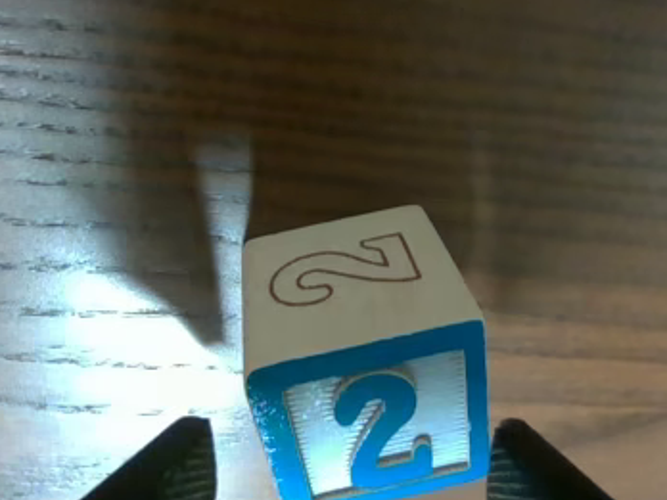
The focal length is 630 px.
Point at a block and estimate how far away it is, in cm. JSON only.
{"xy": [365, 328], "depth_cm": 7.5}
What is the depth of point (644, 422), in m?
0.135
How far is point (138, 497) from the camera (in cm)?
6.8
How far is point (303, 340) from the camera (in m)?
0.075
